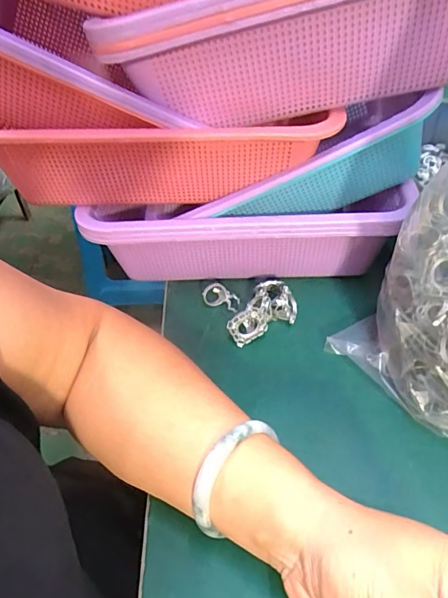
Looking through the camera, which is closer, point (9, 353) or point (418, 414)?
point (9, 353)

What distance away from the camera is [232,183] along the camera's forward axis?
35.9 cm

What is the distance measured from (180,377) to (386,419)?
6.21 inches

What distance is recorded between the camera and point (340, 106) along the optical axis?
31.7cm

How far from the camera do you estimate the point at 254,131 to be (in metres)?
0.309

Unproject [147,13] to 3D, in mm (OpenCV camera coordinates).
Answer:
(-47, -175, 264)

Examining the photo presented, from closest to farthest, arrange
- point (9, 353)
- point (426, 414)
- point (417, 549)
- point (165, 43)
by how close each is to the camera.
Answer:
point (417, 549) < point (9, 353) < point (165, 43) < point (426, 414)

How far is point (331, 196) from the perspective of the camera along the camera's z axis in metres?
0.375

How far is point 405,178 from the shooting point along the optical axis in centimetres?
37.2

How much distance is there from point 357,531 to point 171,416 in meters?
0.117

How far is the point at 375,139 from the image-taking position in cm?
31.9

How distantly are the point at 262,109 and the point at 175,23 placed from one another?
0.085 meters

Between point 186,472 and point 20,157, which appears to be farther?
point 20,157

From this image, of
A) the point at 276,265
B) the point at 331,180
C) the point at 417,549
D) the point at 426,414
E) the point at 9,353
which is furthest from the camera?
the point at 276,265

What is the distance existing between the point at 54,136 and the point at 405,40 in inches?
10.39

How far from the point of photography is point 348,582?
175mm

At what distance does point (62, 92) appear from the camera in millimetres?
304

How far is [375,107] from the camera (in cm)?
44.6

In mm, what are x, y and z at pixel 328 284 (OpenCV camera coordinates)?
(104, -15, 426)

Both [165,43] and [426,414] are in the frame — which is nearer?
[165,43]

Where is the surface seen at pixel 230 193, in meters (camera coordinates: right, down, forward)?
(0.006, -0.088, 0.357)

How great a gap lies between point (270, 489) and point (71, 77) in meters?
0.283

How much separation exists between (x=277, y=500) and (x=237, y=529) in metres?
0.032
